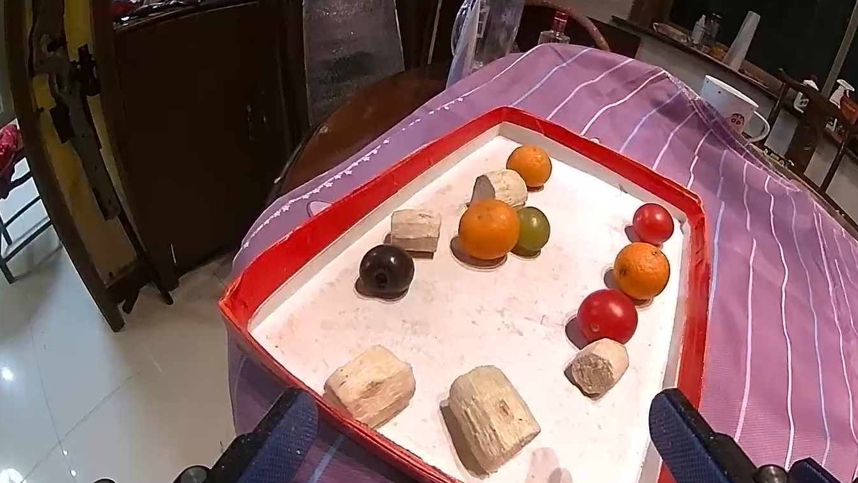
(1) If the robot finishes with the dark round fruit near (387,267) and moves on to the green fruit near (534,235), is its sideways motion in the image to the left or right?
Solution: right
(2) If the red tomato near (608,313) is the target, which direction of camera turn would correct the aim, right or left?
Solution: right
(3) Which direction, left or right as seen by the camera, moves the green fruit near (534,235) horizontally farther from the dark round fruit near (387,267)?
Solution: right
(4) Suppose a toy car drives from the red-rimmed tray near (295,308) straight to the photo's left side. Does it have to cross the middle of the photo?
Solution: no
